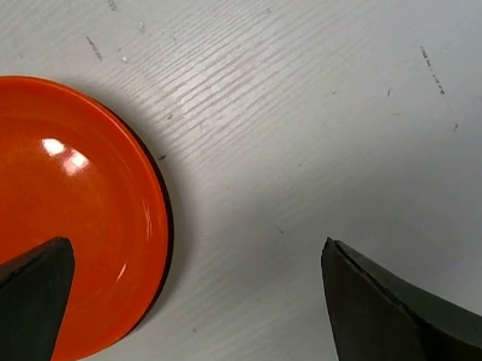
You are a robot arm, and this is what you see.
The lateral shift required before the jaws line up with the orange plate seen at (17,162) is 3.9 inches left.
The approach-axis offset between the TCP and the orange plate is 3.6 inches.
